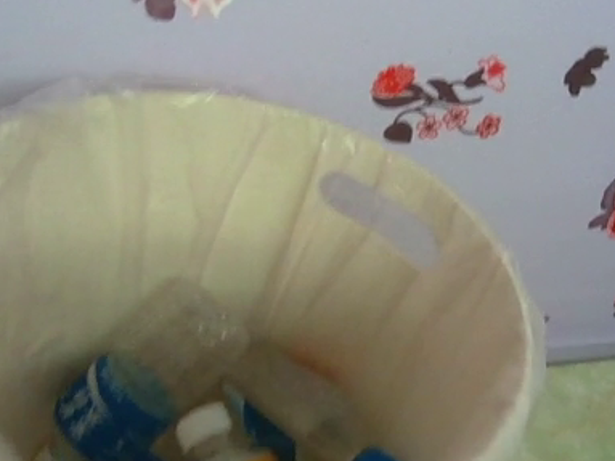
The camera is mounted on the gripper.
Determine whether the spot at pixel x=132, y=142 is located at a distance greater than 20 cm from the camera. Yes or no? Yes.
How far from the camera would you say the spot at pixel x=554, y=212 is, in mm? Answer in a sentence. The camera sees the spot at pixel x=554, y=212 at a depth of 586 mm.
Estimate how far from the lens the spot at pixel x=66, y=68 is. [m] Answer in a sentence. Along the camera's viewing axis, the spot at pixel x=66, y=68 is 0.394 m out.
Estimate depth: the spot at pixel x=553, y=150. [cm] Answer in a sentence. The z-distance from the camera to the spot at pixel x=553, y=150 is 53.5 cm.
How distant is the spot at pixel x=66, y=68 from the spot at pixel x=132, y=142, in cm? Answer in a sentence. Taking depth into account, the spot at pixel x=132, y=142 and the spot at pixel x=66, y=68 are 7.2 cm apart.
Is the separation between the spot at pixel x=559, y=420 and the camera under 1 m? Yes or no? Yes.
